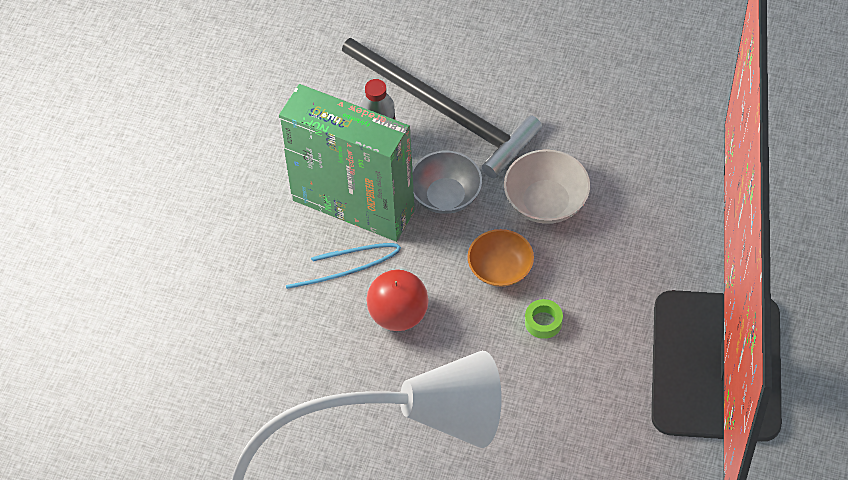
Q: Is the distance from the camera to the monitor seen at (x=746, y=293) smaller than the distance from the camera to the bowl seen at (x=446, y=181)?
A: yep
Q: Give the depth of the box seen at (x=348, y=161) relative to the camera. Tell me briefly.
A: About 2.48m from the camera.
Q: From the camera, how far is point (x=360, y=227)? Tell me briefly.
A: I'd say 2.61m.
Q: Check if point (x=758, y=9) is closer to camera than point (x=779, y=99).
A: yep
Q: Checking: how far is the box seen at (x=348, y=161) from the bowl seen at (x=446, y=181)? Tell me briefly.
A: My estimate is 0.21m.
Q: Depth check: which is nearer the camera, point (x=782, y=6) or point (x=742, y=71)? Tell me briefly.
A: It looks like point (x=742, y=71) is nearer.
